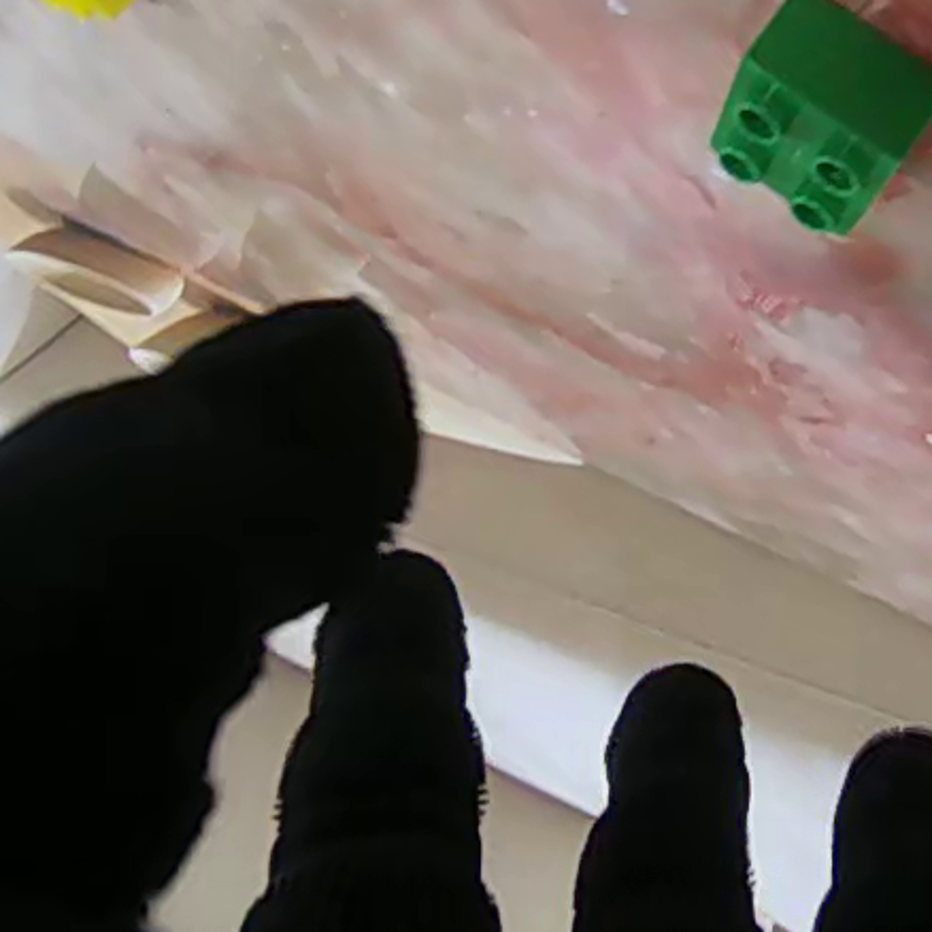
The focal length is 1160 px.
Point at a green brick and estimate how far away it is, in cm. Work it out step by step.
Pixel: (826, 107)
Endpoints: (742, 60), (901, 167)
Size in the image = sqrt((901 - 742)^2 + (167 - 60)^2) = 192 px
True size ≈ 3.1 cm
Distance = focal length * true size / size in the image = 1160 * 3.1 / 192 = 18.7 cm
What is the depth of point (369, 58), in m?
0.309
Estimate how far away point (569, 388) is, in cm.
45.1
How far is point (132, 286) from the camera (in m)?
0.729
